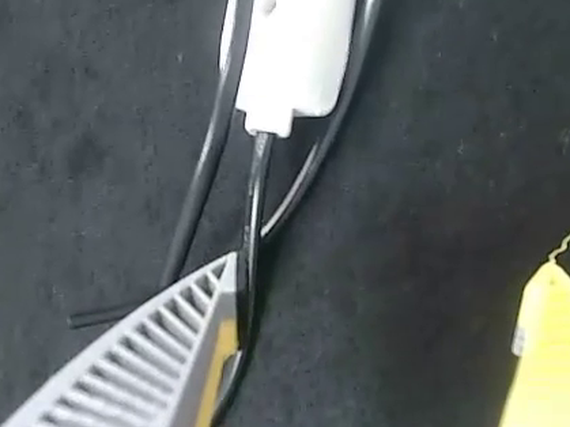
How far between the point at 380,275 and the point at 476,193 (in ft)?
0.101

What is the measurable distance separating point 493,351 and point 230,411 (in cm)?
6.6

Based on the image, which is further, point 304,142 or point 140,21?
point 140,21

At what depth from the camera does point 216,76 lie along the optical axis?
0.581 feet

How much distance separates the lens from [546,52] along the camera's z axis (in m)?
0.153

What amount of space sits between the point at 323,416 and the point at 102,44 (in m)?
0.126

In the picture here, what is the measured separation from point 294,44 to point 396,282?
0.063 metres

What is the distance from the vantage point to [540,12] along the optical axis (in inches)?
6.10

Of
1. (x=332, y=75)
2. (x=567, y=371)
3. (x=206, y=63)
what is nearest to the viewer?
(x=567, y=371)

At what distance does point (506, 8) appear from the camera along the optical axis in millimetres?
157

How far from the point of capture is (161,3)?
0.611 ft

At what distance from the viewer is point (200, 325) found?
0.350 ft

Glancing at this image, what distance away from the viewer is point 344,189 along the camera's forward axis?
0.161 m

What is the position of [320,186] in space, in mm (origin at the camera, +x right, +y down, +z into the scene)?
(9, -7, 163)

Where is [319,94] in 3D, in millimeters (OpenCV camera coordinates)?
(8, -29, 151)

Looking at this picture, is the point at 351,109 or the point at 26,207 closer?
the point at 351,109

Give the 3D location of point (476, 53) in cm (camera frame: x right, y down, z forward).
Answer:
(4.9, -4.1, 15.8)

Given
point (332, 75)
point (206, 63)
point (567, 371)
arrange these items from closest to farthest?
point (567, 371) → point (332, 75) → point (206, 63)

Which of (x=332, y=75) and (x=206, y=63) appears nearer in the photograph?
(x=332, y=75)

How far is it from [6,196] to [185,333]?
113 mm

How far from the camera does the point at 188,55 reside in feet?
0.593

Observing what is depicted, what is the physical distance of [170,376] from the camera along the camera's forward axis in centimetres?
9.5
